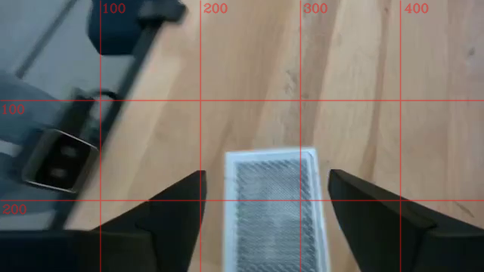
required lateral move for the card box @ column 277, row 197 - Right
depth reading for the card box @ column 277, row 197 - 165 millimetres
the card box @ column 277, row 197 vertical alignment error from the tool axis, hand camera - 40 millimetres down
